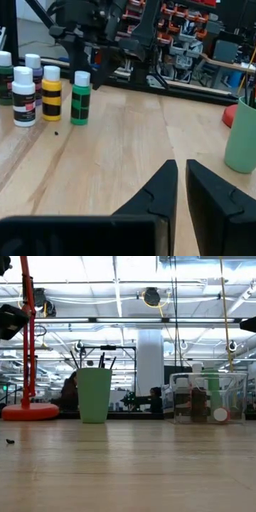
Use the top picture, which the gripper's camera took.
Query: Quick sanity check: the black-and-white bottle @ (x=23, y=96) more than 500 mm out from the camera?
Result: no
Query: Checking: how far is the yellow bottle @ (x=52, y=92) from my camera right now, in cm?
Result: about 43.5 cm
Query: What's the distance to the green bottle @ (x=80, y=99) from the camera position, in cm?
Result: about 44.2 cm
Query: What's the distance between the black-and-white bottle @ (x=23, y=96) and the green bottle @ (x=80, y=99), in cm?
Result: about 9.2 cm
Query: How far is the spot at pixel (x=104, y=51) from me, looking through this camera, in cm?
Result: about 41.0 cm
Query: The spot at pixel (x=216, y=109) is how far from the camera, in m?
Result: about 0.670 m
